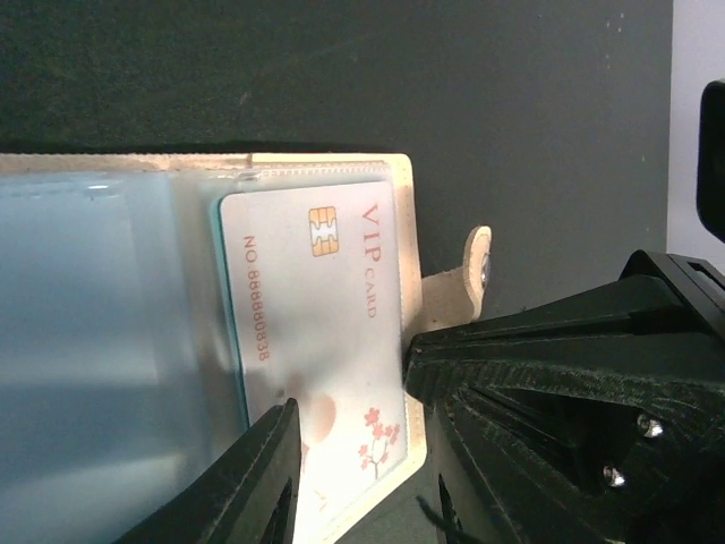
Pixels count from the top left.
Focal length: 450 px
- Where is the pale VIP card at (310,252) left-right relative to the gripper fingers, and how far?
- 14 mm left.
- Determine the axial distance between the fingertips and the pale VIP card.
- 27 mm.
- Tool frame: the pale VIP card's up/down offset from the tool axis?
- 30 mm up.
